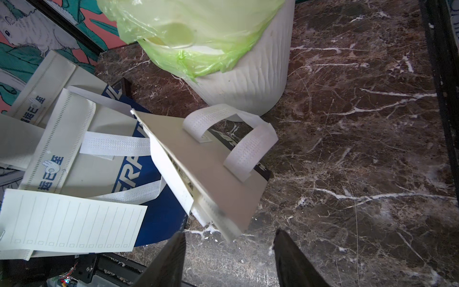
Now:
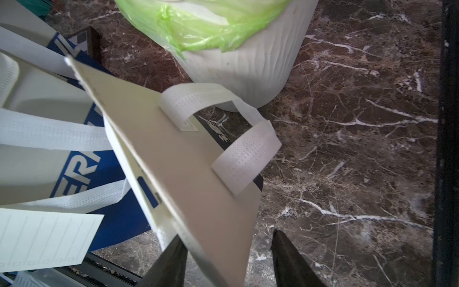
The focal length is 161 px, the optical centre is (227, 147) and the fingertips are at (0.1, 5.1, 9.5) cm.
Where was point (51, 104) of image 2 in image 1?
[112, 127]
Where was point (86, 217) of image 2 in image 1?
[136, 208]
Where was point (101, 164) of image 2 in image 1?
[142, 171]
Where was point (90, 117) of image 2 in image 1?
[135, 132]
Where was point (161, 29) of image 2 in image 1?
[179, 66]
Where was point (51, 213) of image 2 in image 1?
[113, 203]
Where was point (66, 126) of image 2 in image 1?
[122, 138]
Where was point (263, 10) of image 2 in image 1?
[245, 39]
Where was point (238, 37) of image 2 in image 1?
[232, 59]
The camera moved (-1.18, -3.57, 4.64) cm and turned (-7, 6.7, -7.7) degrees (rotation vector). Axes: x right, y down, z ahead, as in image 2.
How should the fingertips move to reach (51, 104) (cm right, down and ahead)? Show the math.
Match in image 1: (112, 127)
Lens distortion: small
With the camera's turn undone = (112, 127) rotated by (7, -6.7, 7.7) degrees = (82, 85)
Parallax in x = 82 - 51 = 31 px
Pixels from centre = 82 - 227 = -145 px
Depth = (focal length * move right - pixels from centre * move ahead) / parallax = (161 * (-1.18) - (-145) * 4.64) / 31 = (-189.98 - (-672.8)) / 31 = 482.82 / 31 = 15.6 cm
Right of the camera ~ -17.1 cm
Down from the camera ~ -3.9 cm
Offset = (right, down, depth) - fingertips = (-17.1, -3.9, 15.6) - (0.1, 5.1, 9.5) = (-17.2, -9.0, 6.1) cm
Between the fingers? no
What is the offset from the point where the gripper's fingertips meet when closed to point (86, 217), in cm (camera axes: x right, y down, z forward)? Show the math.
Match in image 1: (136, 208)
Lens distortion: small
With the camera's turn undone = (136, 208) rotated by (7, -6.7, 7.7) degrees = (107, 176)
Parallax in y = 176 - 217 = -41 px
Pixels from centre = 176 - 147 = 29 px
Depth = (focal length * move down - pixels from centre * move ahead) / parallax = (161 * (-3.57) - 29 * 4.64) / (-41) = (-574.77 - 134.56) / (-41) = -709.33 / (-41) = 17.3 cm
Right of the camera ~ -15.1 cm
Down from the camera ~ 7.1 cm
Offset = (right, down, depth) - fingertips = (-15.1, 7.1, 17.3) - (0.1, 5.1, 9.5) = (-15.2, 2.0, 7.8) cm
Between the fingers? no
